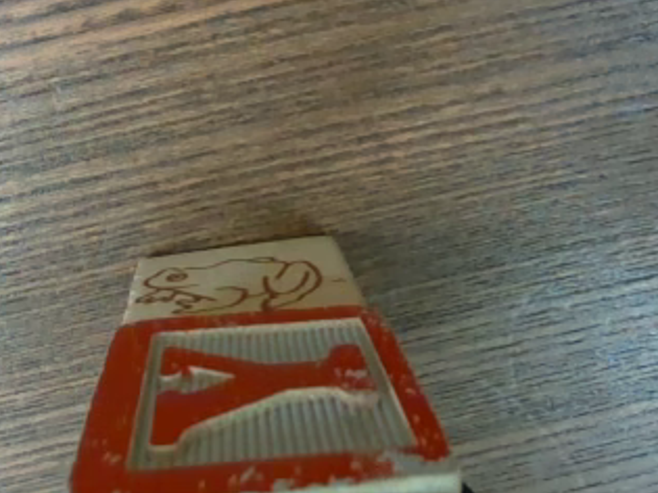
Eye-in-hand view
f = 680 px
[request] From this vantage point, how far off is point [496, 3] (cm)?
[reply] 9.9cm
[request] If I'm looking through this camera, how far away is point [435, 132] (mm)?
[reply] 104mm
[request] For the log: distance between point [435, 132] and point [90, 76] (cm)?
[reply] 5.1cm
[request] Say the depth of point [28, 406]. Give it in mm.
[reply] 110mm
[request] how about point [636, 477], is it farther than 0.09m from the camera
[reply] yes
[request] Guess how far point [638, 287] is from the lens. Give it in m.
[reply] 0.119m
